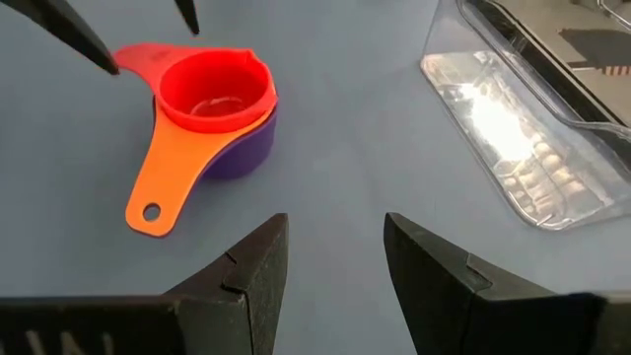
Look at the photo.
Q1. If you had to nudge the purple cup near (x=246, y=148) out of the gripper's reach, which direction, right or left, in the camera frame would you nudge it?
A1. left

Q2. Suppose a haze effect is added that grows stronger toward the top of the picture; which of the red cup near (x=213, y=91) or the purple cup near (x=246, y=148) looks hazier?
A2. the red cup

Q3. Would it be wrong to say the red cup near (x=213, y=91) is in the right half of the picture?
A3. yes

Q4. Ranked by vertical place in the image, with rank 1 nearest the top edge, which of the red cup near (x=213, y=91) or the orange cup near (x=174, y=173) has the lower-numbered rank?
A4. the red cup

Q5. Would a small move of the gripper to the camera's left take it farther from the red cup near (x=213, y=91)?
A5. no

